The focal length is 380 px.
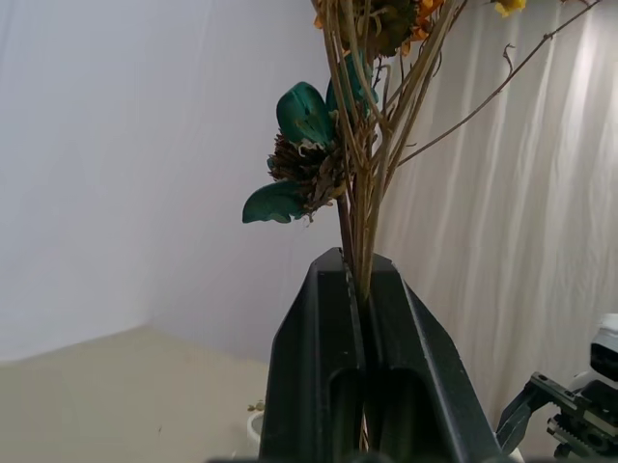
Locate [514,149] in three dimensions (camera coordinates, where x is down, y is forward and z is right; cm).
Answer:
(-27.0, 121.0, 65.8)

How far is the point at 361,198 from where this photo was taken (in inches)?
3.11

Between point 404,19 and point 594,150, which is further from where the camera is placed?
point 594,150

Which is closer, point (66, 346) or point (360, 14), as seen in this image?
point (360, 14)

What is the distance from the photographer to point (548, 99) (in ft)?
3.875

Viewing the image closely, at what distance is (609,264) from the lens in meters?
1.106

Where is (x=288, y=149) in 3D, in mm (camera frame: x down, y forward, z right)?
(-21, 93, -5)

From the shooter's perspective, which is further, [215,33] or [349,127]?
[215,33]

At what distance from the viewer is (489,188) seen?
123.2cm

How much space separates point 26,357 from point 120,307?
20.1 centimetres

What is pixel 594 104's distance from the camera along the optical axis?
113.6 cm

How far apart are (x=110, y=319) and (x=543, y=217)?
1.222 meters

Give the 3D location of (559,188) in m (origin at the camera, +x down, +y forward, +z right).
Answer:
(-0.139, 1.156, 0.770)

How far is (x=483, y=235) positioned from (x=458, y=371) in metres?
1.289

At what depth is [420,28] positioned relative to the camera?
0.294ft

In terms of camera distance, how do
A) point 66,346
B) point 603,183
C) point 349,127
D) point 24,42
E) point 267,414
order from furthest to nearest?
1. point 603,183
2. point 66,346
3. point 24,42
4. point 349,127
5. point 267,414

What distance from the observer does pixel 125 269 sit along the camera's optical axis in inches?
31.29

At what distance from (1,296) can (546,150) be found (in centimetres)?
139.4

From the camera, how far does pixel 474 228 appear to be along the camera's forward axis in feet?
4.080

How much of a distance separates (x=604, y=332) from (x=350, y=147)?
251 millimetres

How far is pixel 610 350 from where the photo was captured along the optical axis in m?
0.234

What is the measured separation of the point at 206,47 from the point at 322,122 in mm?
906

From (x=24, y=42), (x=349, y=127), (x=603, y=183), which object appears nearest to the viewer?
(x=349, y=127)
